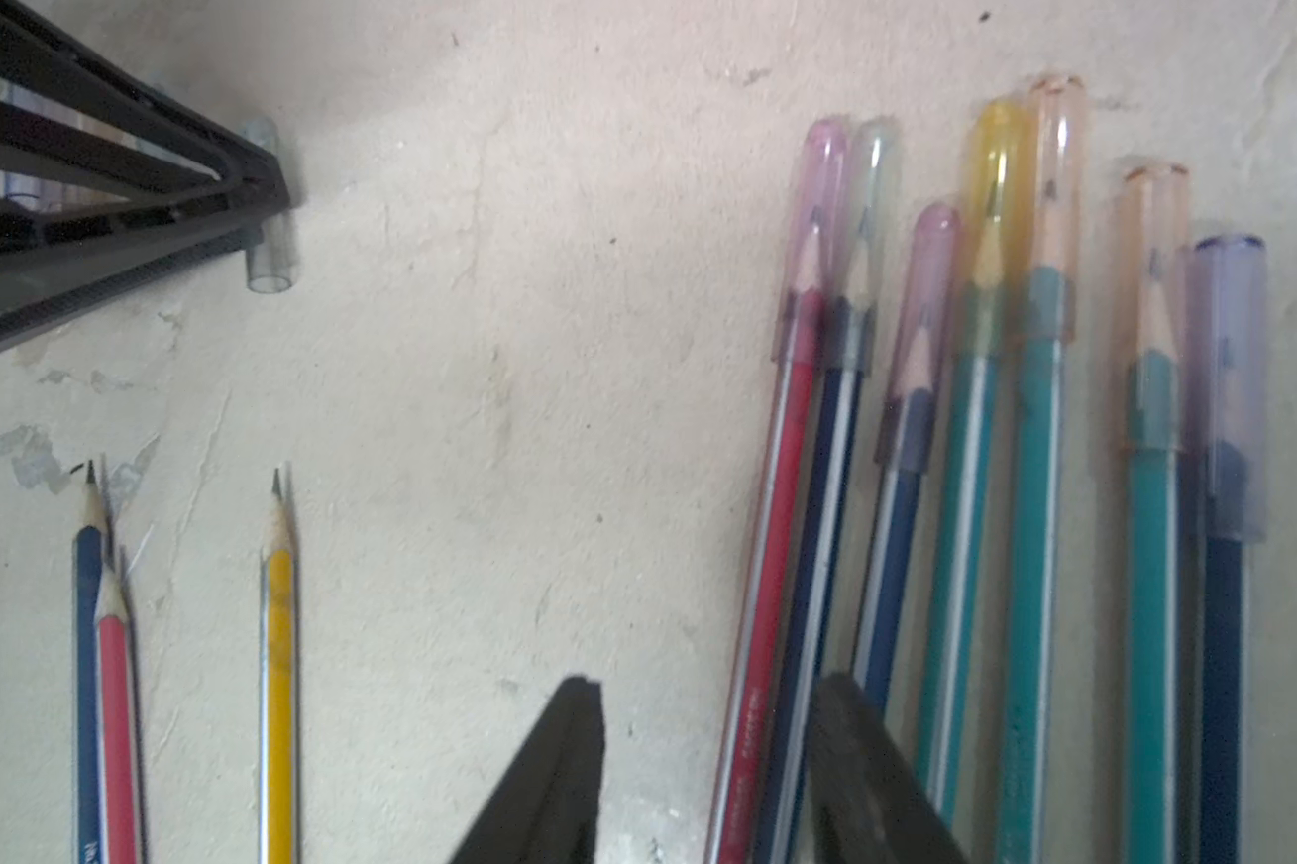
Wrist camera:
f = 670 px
Need the farther of the red pencil at pixel (819, 179) and the translucent pink cap at pixel (1229, 258) from the camera.
1. the red pencil
2. the translucent pink cap
1.

For this image, determine the depth of the red-striped pencil at pixel (119, 790).
1. 15.9cm
2. 9.5cm
1.

Need to know how long the translucent pink cap at pixel (1229, 258) is before moving on.
1. 4.7cm
2. 3.0cm
1.

What is the distance between the camera and the yellow pencil at pixel (277, 563)?
1. 9.9cm
2. 15.7cm
3. 6.2cm
4. 25.1cm
2.

